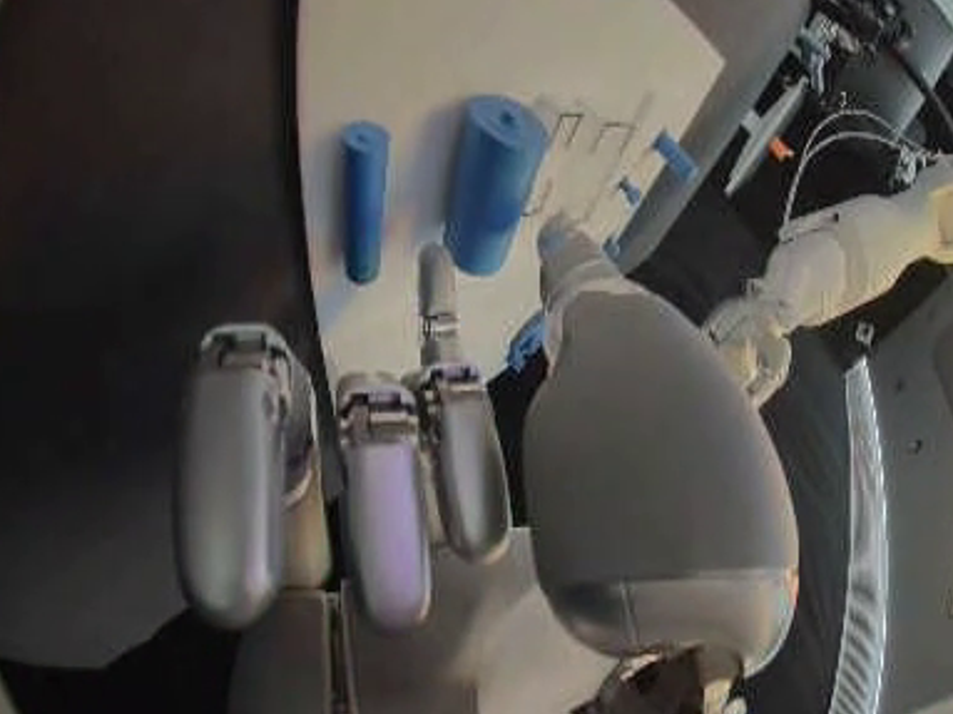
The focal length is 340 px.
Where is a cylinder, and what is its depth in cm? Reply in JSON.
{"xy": [501, 148], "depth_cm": 10.9}
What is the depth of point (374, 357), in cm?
19.3
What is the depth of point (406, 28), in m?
0.081
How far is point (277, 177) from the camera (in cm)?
8.5
